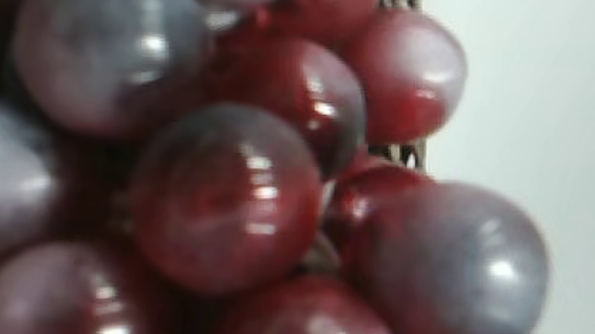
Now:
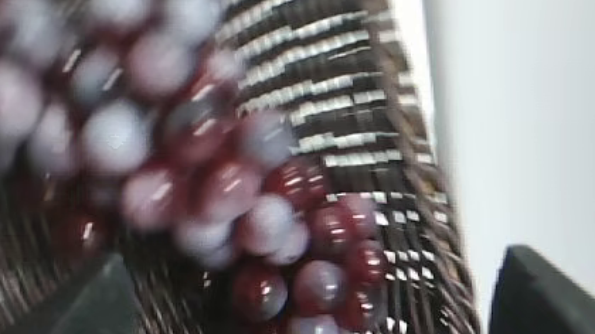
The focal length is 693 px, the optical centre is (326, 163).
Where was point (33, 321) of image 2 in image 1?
on the gripper
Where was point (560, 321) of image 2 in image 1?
on the gripper
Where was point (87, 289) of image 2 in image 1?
on the gripper
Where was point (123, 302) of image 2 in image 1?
on the gripper
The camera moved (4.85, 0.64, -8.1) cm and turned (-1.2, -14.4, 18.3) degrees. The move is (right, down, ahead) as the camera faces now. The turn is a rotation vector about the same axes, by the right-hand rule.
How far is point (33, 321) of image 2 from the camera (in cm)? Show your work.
Same point in image 1: it moves with the camera, so can't triangulate
Depth ≈ 9.4 cm
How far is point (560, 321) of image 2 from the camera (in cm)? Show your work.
Same point in image 1: it moves with the camera, so can't triangulate
Depth ≈ 9.3 cm
